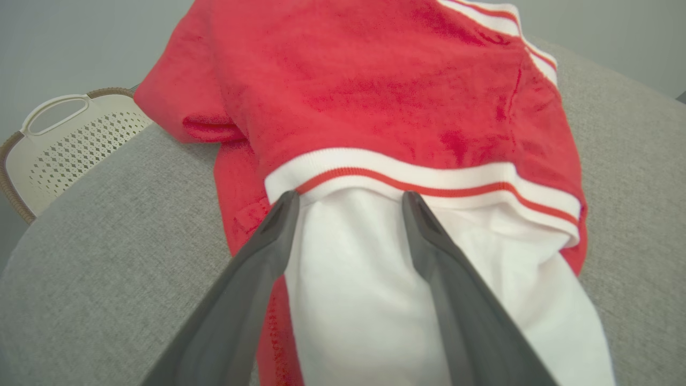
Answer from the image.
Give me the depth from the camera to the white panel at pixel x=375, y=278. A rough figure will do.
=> 8 centimetres.
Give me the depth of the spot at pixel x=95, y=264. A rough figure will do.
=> 12 centimetres.
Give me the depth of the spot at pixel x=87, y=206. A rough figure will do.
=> 14 centimetres.
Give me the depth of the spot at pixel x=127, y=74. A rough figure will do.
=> 53 centimetres.
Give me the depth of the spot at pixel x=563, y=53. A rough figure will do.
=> 25 centimetres.
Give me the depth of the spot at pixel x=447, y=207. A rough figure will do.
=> 10 centimetres.
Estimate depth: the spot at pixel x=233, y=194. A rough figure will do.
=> 13 centimetres.
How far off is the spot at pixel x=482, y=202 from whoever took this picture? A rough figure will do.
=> 10 centimetres.
